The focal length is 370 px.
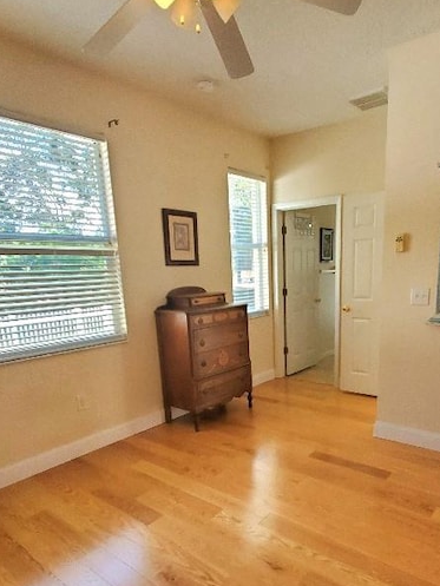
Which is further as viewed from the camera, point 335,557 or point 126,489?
point 126,489

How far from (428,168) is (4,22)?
2523mm

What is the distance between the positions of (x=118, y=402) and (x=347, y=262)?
2.47m

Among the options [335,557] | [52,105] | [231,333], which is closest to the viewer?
[335,557]

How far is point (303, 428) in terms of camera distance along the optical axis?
2.82 metres

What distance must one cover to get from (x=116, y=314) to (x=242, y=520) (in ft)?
5.93

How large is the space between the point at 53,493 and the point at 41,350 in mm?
900

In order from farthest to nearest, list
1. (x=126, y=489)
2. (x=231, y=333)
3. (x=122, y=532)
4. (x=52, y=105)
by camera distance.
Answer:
(x=231, y=333), (x=52, y=105), (x=126, y=489), (x=122, y=532)

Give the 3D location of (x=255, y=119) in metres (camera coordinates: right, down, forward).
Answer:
(0.37, -1.54, 3.69)

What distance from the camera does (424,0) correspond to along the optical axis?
202 cm

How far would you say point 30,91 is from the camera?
104 inches

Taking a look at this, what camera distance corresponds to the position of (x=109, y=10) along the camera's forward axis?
2.26m

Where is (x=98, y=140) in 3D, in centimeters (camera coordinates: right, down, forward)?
(-80, -100, 291)

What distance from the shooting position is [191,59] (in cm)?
266

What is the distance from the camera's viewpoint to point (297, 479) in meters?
2.10

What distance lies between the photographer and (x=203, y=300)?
10.5 feet

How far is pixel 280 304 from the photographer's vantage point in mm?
4268

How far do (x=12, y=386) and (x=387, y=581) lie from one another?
2347 mm

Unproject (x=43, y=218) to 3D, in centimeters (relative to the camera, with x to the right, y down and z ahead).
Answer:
(-108, -42, 262)

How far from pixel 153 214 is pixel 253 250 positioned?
127 cm

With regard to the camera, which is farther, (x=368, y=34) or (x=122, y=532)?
(x=368, y=34)

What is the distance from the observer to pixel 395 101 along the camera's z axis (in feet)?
8.10

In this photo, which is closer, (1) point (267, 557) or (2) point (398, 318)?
(1) point (267, 557)
